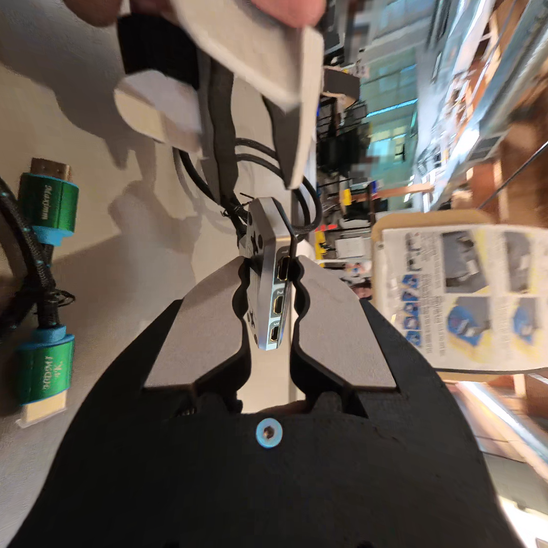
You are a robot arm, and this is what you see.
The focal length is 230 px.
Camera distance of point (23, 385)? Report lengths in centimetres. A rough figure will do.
Roughly 10 centimetres from the viewpoint.
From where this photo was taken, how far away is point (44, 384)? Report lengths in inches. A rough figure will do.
Roughly 4 inches from the viewpoint.
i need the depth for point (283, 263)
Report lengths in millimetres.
Depth: 116 millimetres.
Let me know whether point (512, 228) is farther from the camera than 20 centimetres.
Yep
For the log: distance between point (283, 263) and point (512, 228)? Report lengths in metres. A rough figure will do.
Approximately 0.60 metres.
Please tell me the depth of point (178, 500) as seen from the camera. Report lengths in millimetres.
The depth is 41 millimetres.
